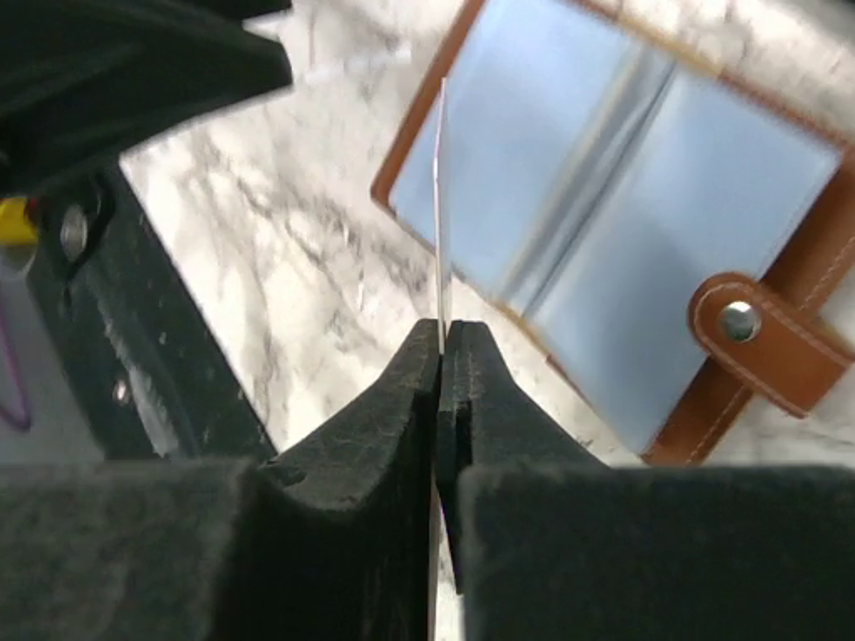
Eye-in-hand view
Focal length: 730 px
How deep is the wallet relative to the fingertips, in the gripper's pointing direction (inches)? Round it. -> About 2 inches.
left/right distance from the fingertips to the card holder at (778, 356)
[inches] Round it. -> Right: 3 inches.
In which lateral direction, left or right, does the wallet sit relative to the gripper? -> Right.
